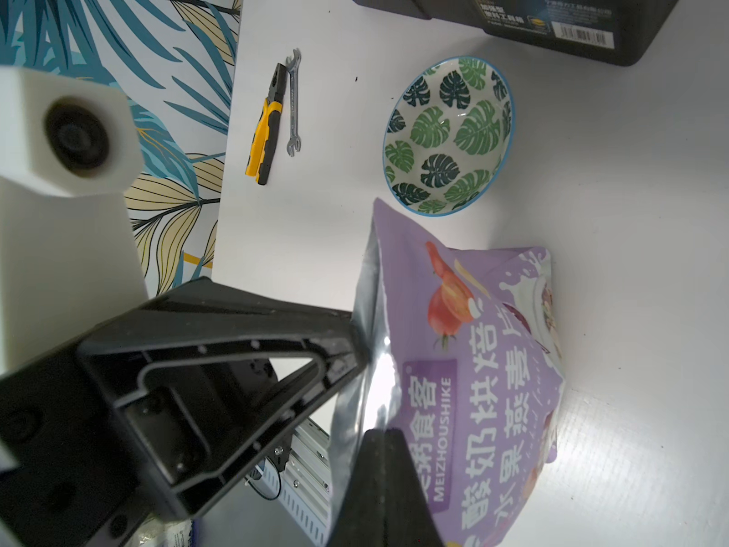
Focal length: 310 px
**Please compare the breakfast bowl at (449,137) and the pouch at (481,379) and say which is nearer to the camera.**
pouch

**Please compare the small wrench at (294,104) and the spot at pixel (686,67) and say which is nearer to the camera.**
spot at pixel (686,67)

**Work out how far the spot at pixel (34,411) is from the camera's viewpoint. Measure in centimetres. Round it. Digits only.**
9

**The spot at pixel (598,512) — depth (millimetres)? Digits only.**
229

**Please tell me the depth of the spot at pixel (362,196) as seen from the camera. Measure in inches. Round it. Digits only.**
15

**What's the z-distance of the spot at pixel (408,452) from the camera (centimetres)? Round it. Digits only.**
8

